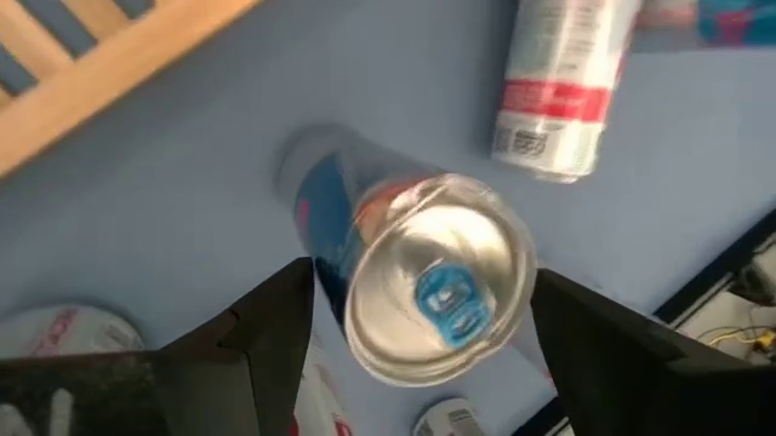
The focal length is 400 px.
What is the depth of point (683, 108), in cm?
30.0
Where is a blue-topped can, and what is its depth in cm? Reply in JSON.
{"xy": [418, 244], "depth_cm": 9.3}
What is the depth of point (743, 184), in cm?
36.6
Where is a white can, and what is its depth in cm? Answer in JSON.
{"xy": [572, 32], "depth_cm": 18.2}
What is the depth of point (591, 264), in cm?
31.7
